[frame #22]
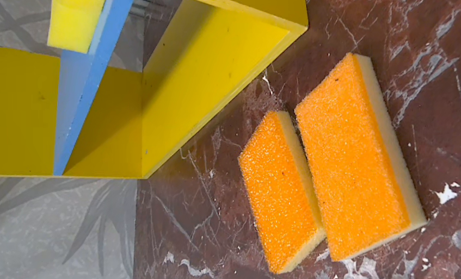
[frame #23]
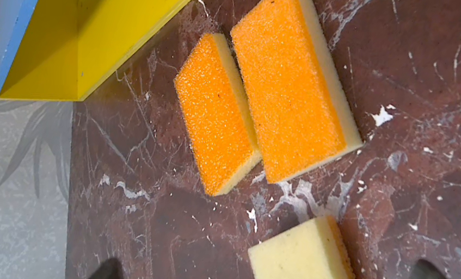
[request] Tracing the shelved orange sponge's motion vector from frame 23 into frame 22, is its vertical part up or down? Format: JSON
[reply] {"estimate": "down"}
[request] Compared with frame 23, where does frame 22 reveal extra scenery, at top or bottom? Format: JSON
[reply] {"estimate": "top"}
